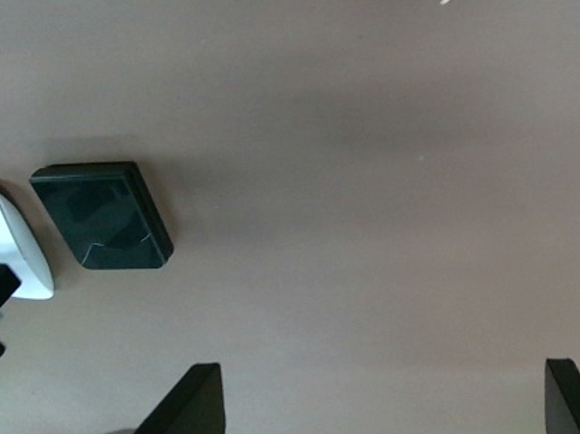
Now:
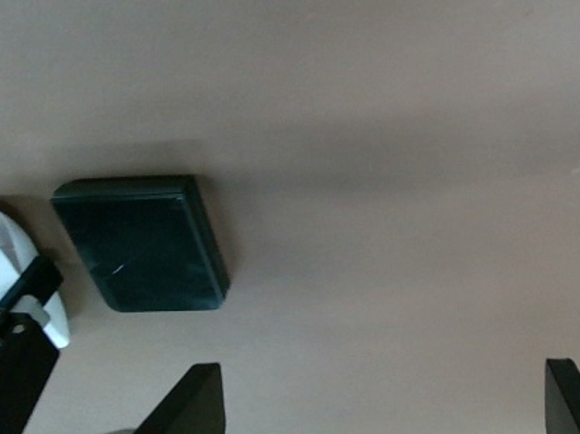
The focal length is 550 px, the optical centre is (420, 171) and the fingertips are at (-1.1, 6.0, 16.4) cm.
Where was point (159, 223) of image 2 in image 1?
[110, 200]
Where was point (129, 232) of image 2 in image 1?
[88, 206]
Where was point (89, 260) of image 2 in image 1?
[63, 230]
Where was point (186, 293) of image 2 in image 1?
[136, 255]
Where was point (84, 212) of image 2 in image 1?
[54, 191]
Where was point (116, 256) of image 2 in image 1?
[82, 227]
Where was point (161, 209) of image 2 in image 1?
[111, 188]
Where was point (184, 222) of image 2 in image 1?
[129, 199]
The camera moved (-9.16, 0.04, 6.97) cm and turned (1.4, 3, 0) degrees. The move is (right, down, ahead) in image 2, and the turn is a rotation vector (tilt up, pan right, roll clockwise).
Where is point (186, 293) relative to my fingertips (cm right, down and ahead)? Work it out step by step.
Same point in image 1: (136, 255)
Lens distortion: small
Corrected for the turn = (136, 255) rotated by (-1.4, -3, 0) degrees = (97, 271)
Shift in x = 97 - 186 = -89 px
Pixels from centre = 97 - 420 = -323 px
Depth = (focal length · move right - pixels from centre · move ahead) / shift = (550 · (-9.16) - (-323) · 6.97) / (-89) = (-5038 - (-2251.31)) / (-89) = -2786.69 / (-89) = 31.3 cm
Right of the camera ≈ -13.5 cm
Down from the camera ≈ 7.0 cm
From the fingertips = (right, down, depth) - fingertips = (-13.5, 7.0, 31.3) - (-1.1, 6.0, 16.4) = (-12.4, 1.0, 14.9) cm
If I closed now, would that point be between the fingertips? no
